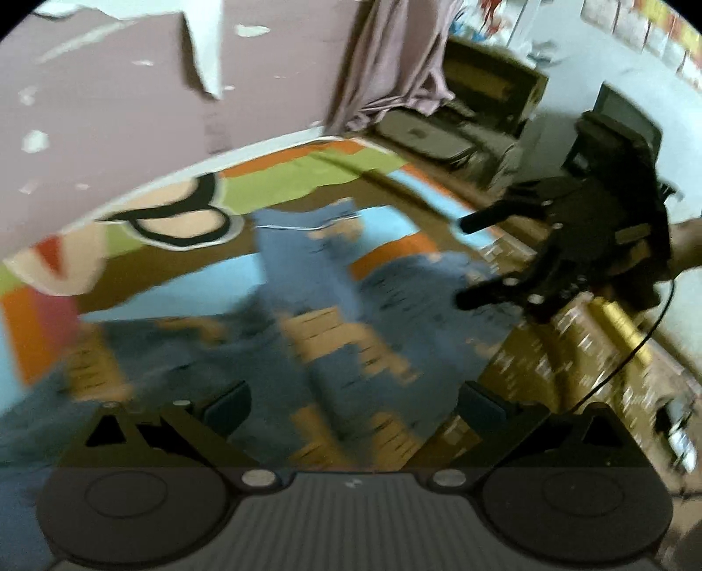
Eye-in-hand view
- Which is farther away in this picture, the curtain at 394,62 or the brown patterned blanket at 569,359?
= curtain
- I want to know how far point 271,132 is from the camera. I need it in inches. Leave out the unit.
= 21.1
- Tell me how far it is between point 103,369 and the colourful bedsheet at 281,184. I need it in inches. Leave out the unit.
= 12.8
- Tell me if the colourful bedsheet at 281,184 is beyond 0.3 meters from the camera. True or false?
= true
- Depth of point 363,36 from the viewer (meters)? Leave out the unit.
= 0.504
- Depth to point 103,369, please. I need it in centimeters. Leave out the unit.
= 17.6
